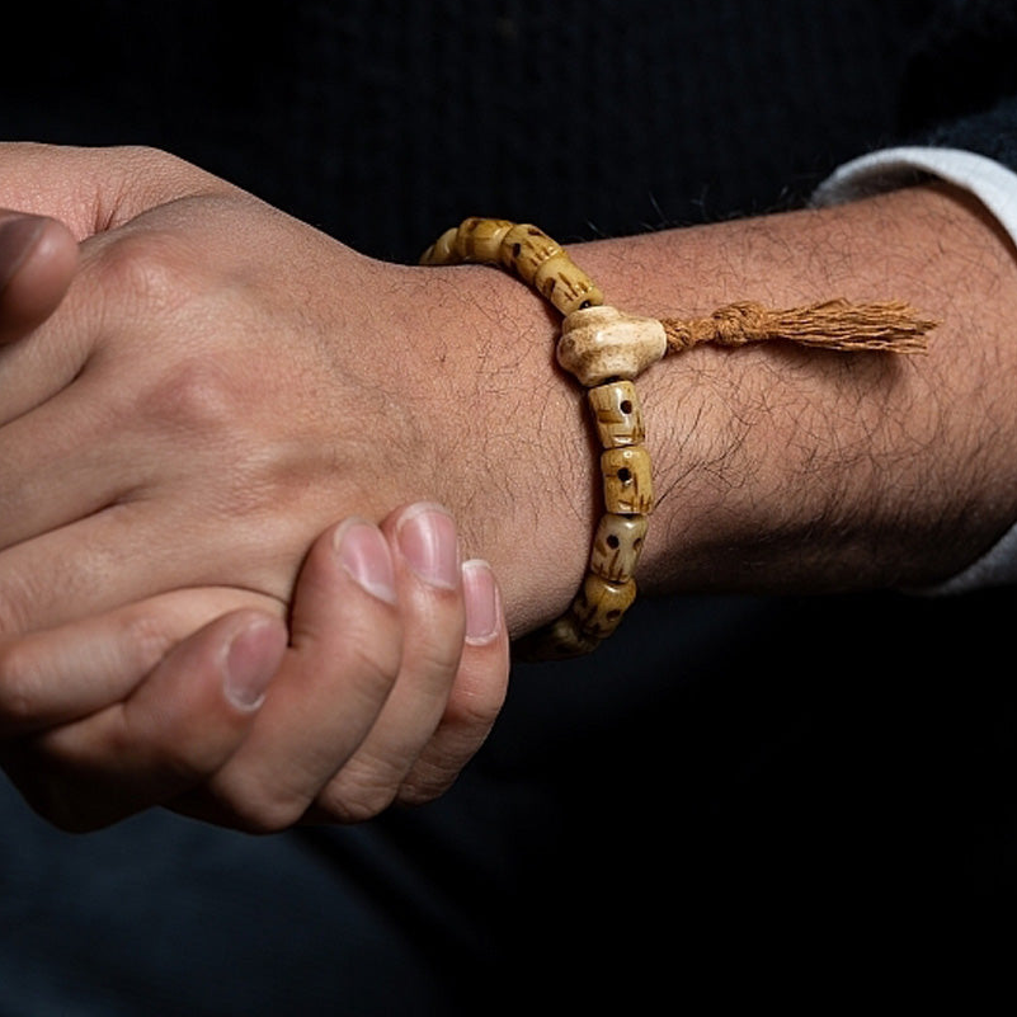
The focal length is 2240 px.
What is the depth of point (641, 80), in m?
0.523
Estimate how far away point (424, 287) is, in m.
0.371
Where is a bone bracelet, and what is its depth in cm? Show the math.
Position in the image: (618, 404)
Edges: (516, 651), (679, 320)
Apparent span = √((679 - 516)² + (651 - 320)²) = 369 px
Physical span ≈ 6.1 cm
Depth = focal length × physical span / apparent span = 2240 × 6.1 / 369 = 37.0 cm
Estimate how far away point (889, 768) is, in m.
0.470
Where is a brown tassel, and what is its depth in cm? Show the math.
Position in the image: (809, 326)
Edges: (664, 326), (936, 324)
Apparent span = √((936 - 664)² + (326 - 324)²) = 272 px
Physical span ≈ 4.7 cm
Depth = focal length × physical span / apparent span = 2240 × 4.7 / 272 = 38.7 cm
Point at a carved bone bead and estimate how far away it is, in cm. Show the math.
Position in the image: (608, 344)
Edges: (558, 348), (667, 340)
Apparent span = √((667 - 558)² + (348 - 340)²) = 109 px
Physical span ≈ 1.8 cm
Depth = focal length × physical span / apparent span = 2240 × 1.8 / 109 = 37.0 cm
